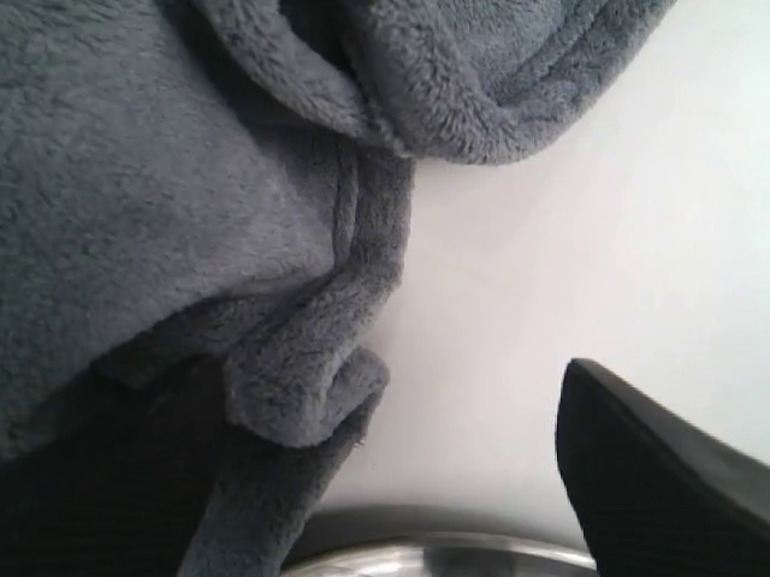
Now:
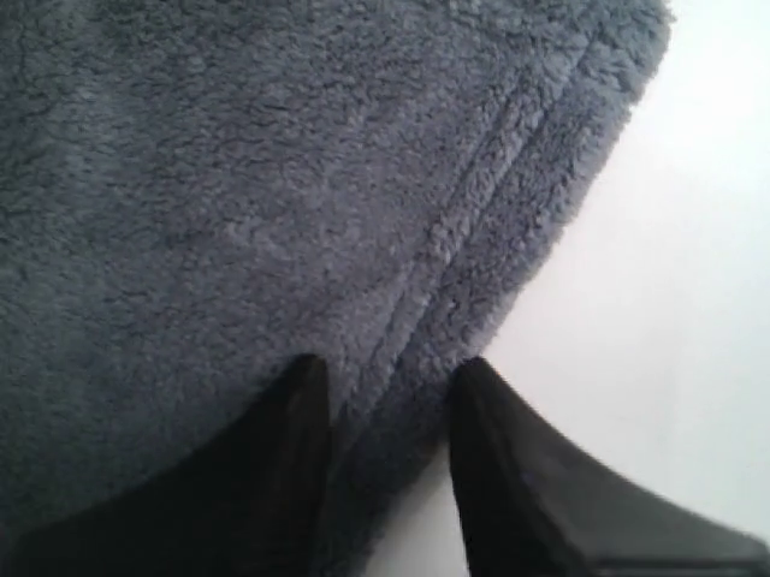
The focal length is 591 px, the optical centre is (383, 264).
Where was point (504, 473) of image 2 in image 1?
on the gripper
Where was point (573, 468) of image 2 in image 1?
on the gripper
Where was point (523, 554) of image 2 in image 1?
on the gripper
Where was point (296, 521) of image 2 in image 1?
on the gripper
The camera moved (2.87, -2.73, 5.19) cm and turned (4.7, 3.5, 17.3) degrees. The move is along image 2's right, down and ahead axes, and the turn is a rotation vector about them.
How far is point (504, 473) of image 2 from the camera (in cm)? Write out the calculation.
Match in image 1: it moves with the camera, so can't triangulate
Estimated depth ~ 7.6 cm
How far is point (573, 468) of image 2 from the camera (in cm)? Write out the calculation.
Match in image 1: it moves with the camera, so can't triangulate
Estimated depth ~ 7.6 cm
